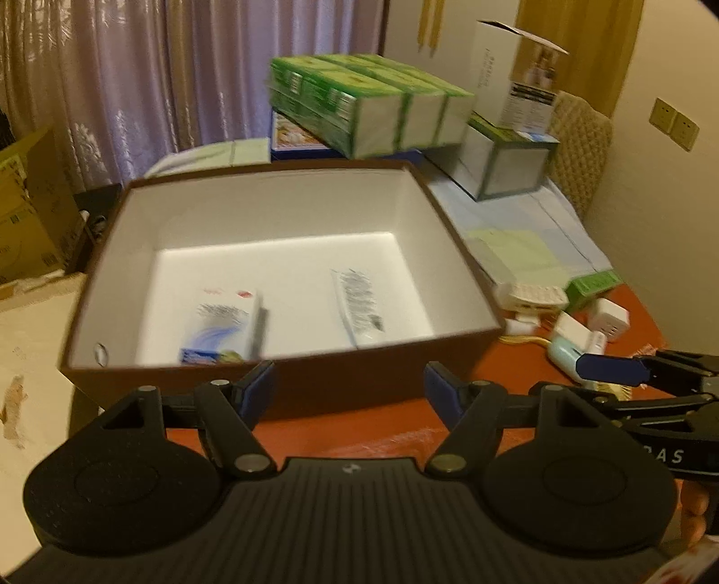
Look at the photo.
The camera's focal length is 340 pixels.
how far away is the tall white box at (517, 76) from the camera in this shot
Reply in plain English.
Seen from the camera, the tall white box at (517, 76) lies at a depth of 423 millimetres.

What is the true 3D distance from point (577, 184) to the small blue-and-white carton at (220, 330)? Reply in plain English.
The 3D distance between point (577, 184) and the small blue-and-white carton at (220, 330) comes to 1023 millimetres.

Tell me the distance from the viewpoint to the white tube at (360, 301). Reply in plain English.
From where the picture was taken, the white tube at (360, 301) is about 371 millimetres away.

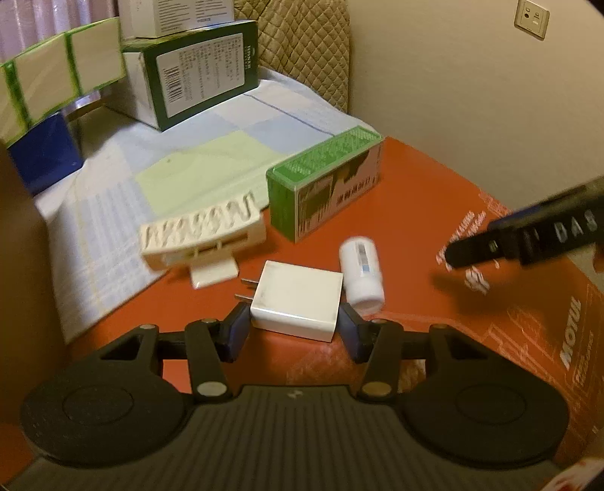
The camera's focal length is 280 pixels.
how far away is the checked cloth at (211, 166) from the camera in this shot
Reply in plain English.
Seen from the camera, the checked cloth at (211, 166) lies at a depth of 284 millimetres.

What is the true 3D distance from the checked cloth at (211, 166) to the white USB wall charger at (298, 300)? Reply in plain English.
The 3D distance between the checked cloth at (211, 166) and the white USB wall charger at (298, 300) comes to 193 millimetres.

Tell me the distance from the viewpoint to the white USB wall charger at (298, 300). Reply in plain English.
From where the picture was taken, the white USB wall charger at (298, 300) is about 155 millimetres away.

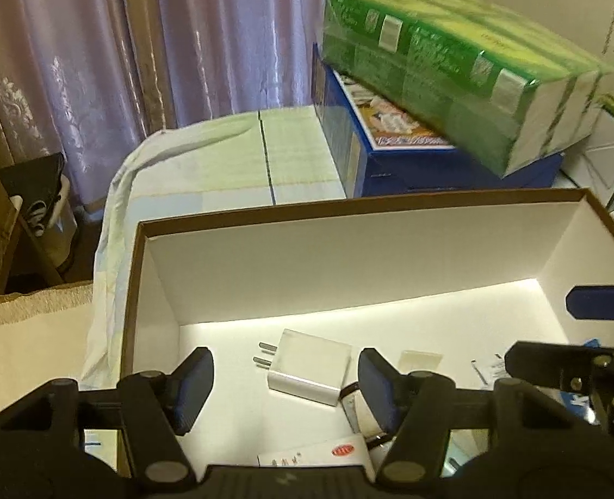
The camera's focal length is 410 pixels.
how far away is the box at (350, 232) from the camera in this shot
Reply in plain English.
Seen from the camera, the box at (350, 232) lies at a depth of 263 millimetres.

What is the true 3D distance from the box at (350, 232) to the charger at (308, 368)? Reply in plain English.
The 3D distance between the box at (350, 232) and the charger at (308, 368) comes to 96 millimetres.

Tell me the distance from the viewpoint to the charger at (308, 368). Reply in plain English.
From where the picture was taken, the charger at (308, 368) is about 268 millimetres away.

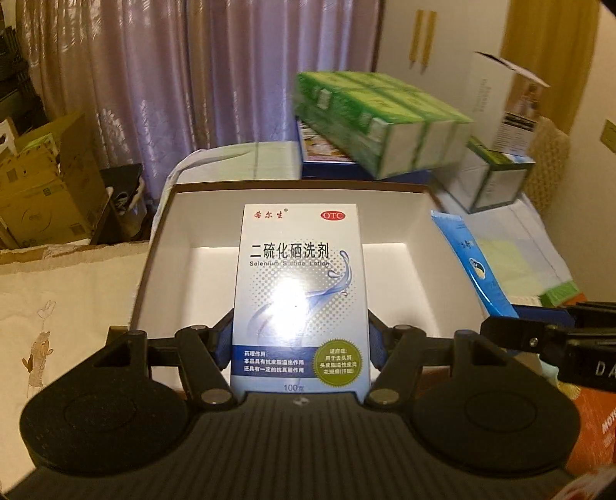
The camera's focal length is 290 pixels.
how far away is the purple curtain at (185, 77) from the camera in this shot
Reply in plain English.
Seen from the camera, the purple curtain at (185, 77) lies at a depth of 1119 millimetres.

What is the true 3D distance from the purple curtain at (185, 77) to the open cardboard box at (413, 215)? Reply in plain English.
The 3D distance between the purple curtain at (185, 77) and the open cardboard box at (413, 215) comes to 1263 millimetres.

Tell me the distance from the viewpoint to the open cardboard box at (413, 215). Reply in plain English.
From where the picture was taken, the open cardboard box at (413, 215) is about 403 millimetres away.

